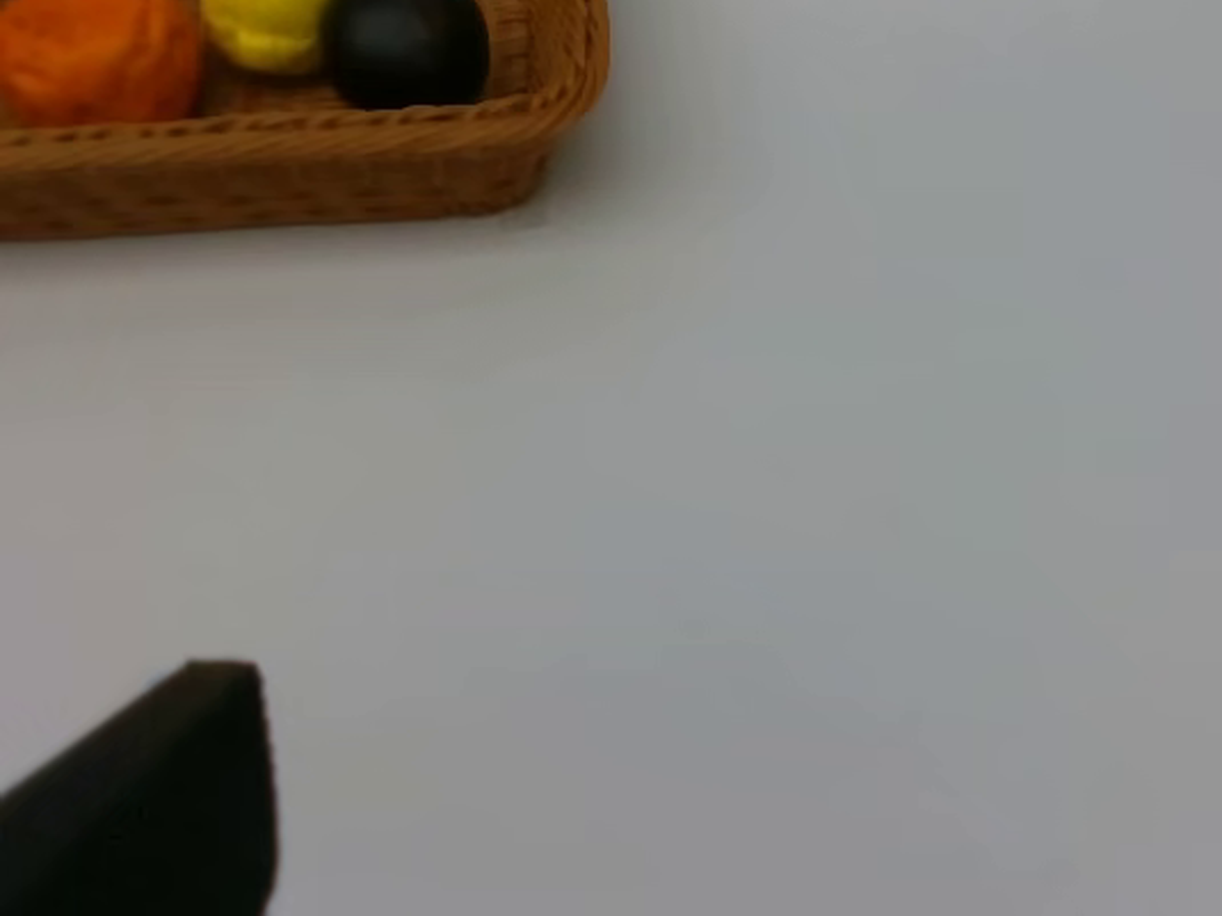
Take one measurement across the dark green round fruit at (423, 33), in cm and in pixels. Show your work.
Real size ≈ 6.1 cm
Edge pixels: (323, 33), (487, 33)
Apparent size = 487 - 323 = 164 px
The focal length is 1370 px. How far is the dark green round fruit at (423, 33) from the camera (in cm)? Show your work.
Depth = focal length · real size / apparent size = 1370 · 6.1 / 164 = 51.0 cm
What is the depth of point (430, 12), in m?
0.514
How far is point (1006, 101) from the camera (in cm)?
57.9
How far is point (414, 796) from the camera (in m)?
0.377
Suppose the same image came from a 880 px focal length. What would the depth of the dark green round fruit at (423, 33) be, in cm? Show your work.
Depth = focal length · real size / apparent size = 880 · 6.1 / 164 = 32.7 cm
